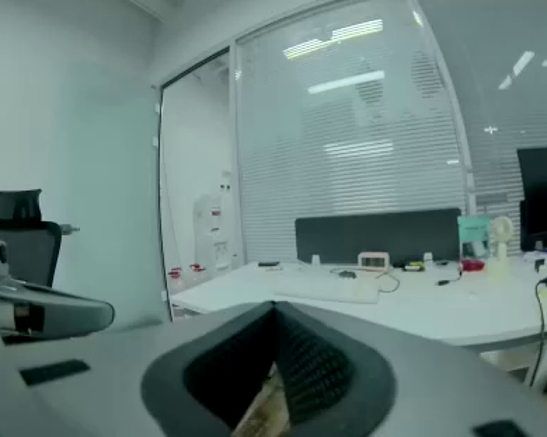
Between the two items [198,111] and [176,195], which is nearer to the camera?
[176,195]

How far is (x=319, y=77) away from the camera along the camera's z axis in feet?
3.550

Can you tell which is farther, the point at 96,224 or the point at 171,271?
the point at 171,271

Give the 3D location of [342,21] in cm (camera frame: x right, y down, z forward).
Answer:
(44.1, -124.2, 97.8)

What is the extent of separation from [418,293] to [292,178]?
84.2 centimetres

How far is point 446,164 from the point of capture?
2.664 feet

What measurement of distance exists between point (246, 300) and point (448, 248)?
0.881 metres

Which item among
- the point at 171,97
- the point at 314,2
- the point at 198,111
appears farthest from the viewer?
the point at 198,111

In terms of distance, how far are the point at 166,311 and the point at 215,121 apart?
8.195 feet

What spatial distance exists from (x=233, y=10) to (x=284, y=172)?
1.600 m

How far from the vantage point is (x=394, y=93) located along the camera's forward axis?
89.6 cm

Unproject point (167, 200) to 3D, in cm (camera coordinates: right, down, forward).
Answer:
(-115.8, -17.7, 217.7)

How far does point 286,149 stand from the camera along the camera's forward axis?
3.926ft

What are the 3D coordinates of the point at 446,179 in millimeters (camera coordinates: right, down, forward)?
(816, -166, 817)

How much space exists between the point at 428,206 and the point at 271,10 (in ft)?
5.671

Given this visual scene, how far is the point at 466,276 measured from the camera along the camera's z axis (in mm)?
613

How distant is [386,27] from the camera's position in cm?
86.4

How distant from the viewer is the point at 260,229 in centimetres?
129.5

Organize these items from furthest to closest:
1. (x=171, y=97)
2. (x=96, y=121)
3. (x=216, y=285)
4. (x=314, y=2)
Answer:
(x=171, y=97), (x=96, y=121), (x=314, y=2), (x=216, y=285)

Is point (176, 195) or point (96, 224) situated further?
point (176, 195)

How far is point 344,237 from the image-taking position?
1.009 m

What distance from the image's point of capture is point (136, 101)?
157.9cm

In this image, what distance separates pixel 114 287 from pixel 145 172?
3.279ft
